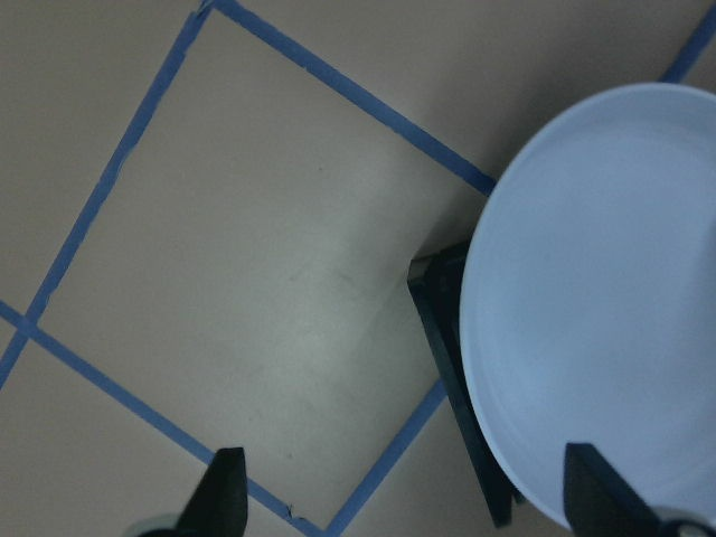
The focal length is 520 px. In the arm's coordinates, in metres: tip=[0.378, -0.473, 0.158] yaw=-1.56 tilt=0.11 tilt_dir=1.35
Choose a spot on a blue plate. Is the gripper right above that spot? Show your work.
Blue plate: pixel (604, 302)
Going straight down, the gripper lands at: (410, 342)
Error right in the image: about 0.104 m
Error up in the image: about 0.028 m
Image right, in the arm's axes = (cos(yaw), sin(yaw)) = (cos(-1.56), sin(-1.56)) = (0.011, -1.000)
Image up, in the arm's axes = (-sin(yaw), cos(yaw)) = (1.000, 0.011)
Move = error right * image right + error up * image up = 0.104 * (0.011, -1.000) + 0.028 * (1.000, 0.011) = (0.029, -0.104) m
Goal = tip + move = (0.378, -0.473) + (0.029, -0.104) = (0.407, -0.577) m
Distance to move = sqrt(0.029^2 + (-0.104)^2) = 0.108 m
Lined up (within 0.02 m)? 0.108 >= 0.02, so no
